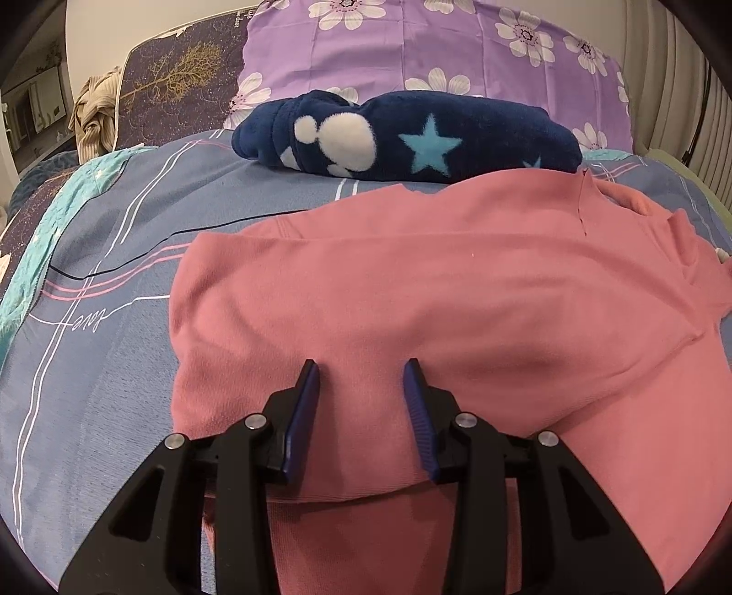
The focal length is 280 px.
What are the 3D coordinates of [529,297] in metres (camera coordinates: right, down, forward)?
(0.087, 0.000, 0.128)

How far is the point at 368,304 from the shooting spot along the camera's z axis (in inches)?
5.13

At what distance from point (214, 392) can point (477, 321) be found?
118 millimetres

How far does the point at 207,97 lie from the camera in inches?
22.74

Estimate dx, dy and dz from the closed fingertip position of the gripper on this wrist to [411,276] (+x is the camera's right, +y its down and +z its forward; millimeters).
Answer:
(25, -45, 11)

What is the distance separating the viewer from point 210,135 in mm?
438

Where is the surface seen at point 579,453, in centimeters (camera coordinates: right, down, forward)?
(9.1, 6.5, 7.6)

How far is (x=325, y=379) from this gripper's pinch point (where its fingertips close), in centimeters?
2.6

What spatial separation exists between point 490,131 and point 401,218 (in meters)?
0.117

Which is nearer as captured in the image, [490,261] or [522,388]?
[522,388]

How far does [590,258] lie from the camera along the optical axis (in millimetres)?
152

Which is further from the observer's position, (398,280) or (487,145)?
(487,145)

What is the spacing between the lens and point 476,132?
19.0 centimetres

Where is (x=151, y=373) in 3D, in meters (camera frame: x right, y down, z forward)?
(-0.116, 0.042, 0.117)

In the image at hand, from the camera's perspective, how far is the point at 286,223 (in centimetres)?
18.1

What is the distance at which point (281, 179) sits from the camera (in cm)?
28.1

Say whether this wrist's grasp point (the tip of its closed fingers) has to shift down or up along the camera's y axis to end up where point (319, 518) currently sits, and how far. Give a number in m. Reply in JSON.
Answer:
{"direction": "down", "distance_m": 0.044}

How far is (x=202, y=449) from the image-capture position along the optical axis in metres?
0.066

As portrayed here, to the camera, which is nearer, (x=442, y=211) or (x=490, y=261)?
(x=490, y=261)

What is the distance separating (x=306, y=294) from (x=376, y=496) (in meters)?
0.096

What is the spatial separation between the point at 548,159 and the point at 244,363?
0.259 meters

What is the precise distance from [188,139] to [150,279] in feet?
1.334

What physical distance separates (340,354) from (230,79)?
0.891 metres

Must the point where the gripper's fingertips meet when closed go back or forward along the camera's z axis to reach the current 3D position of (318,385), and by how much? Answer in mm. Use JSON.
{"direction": "back", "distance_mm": 25}

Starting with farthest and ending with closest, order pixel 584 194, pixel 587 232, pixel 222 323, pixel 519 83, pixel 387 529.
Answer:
pixel 519 83 → pixel 584 194 → pixel 587 232 → pixel 222 323 → pixel 387 529

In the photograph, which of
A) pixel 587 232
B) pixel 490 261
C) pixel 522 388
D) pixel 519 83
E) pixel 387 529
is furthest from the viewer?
pixel 519 83

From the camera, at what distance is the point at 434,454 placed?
0.067m
